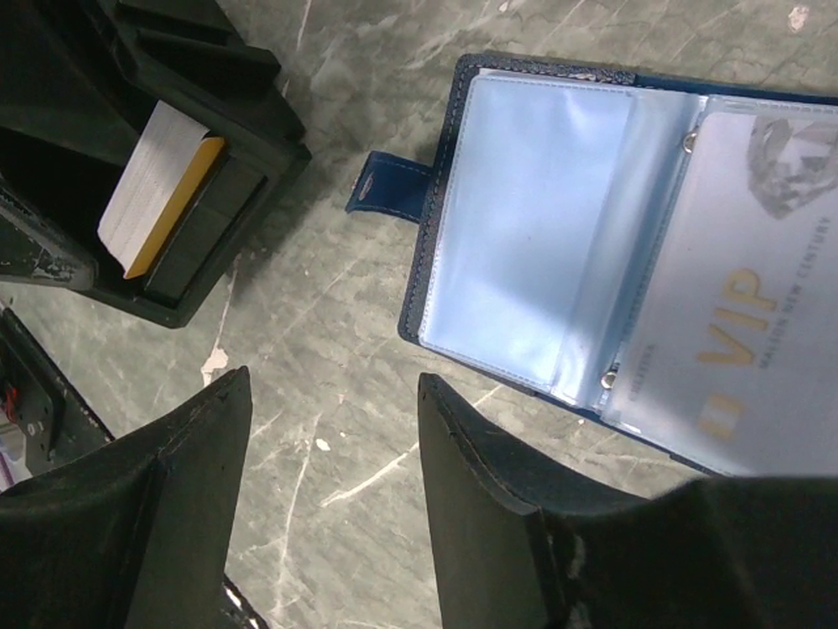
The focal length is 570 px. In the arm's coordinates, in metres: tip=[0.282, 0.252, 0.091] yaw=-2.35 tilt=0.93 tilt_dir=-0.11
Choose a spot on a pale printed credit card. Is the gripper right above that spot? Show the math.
Pale printed credit card: at (757, 383)
Going straight down, the gripper lands at: (461, 337)
Offset right in the image ≈ 0.086 m
Offset up in the image ≈ 0.001 m
Image right, in the arm's axes = (cos(yaw), sin(yaw)) = (cos(-2.35), sin(-2.35)) = (-0.703, -0.711)
Image up, in the arm's axes = (-sin(yaw), cos(yaw)) = (0.711, -0.703)
Move = offset right × image right + offset up × image up = 0.086 × (-0.703, -0.711) + 0.001 × (0.711, -0.703) = (-0.060, -0.062) m
New position = tip + move = (0.282, 0.252) + (-0.060, -0.062) = (0.222, 0.190) m
Length of the move = √((-0.060)² + (-0.062)²) = 0.086 m
Lined up (within 0.02 m)? 0.086 ≥ 0.02, so no
